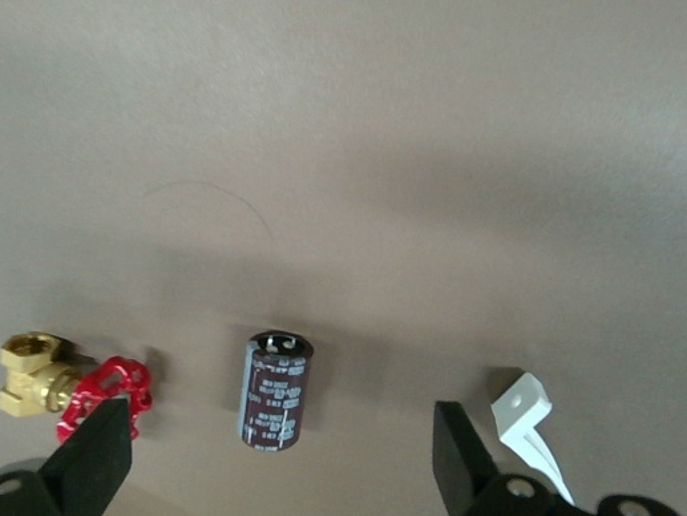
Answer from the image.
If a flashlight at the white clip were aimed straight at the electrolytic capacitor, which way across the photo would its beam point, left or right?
left
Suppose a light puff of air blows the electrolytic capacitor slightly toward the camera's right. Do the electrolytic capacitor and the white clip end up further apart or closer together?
closer together
